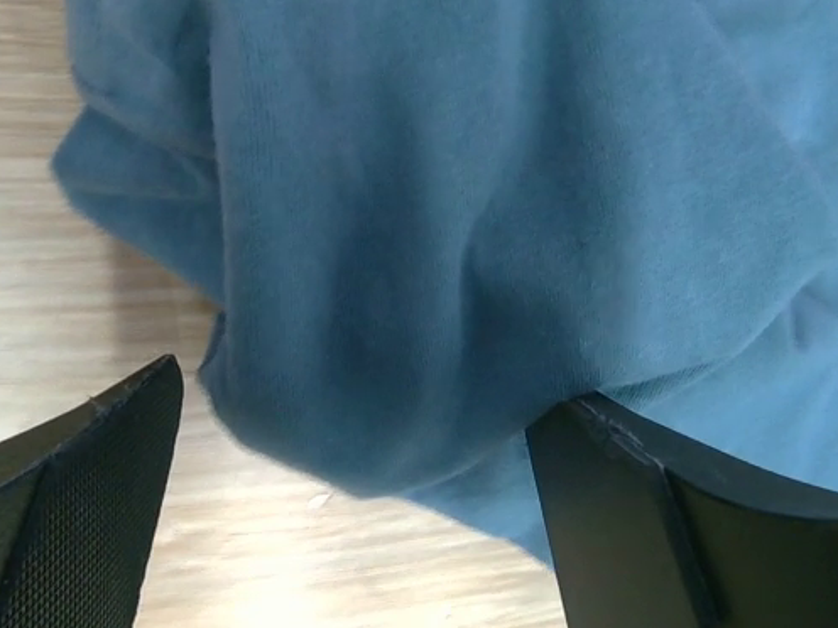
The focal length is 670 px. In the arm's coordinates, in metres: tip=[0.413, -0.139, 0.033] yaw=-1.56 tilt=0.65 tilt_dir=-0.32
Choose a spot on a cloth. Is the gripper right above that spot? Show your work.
Cloth: pixel (492, 154)
Where the gripper would land: (356, 375)
Offset right in the image ≈ 0.019 m
Offset up in the image ≈ 0.050 m
Image right, in the arm's axes = (cos(yaw), sin(yaw)) = (cos(-1.56), sin(-1.56)) = (0.011, -1.000)
Image up, in the arm's axes = (-sin(yaw), cos(yaw)) = (1.000, 0.011)
Move = offset right * image right + offset up * image up = 0.019 * (0.011, -1.000) + 0.050 * (1.000, 0.011) = (0.050, -0.018) m
New position = tip + move = (0.413, -0.139) + (0.050, -0.018) = (0.463, -0.157) m
Distance to move = sqrt(0.050^2 + (-0.018)^2) = 0.053 m
Lined up (within 0.02 m)? 0.053 >= 0.02, so no
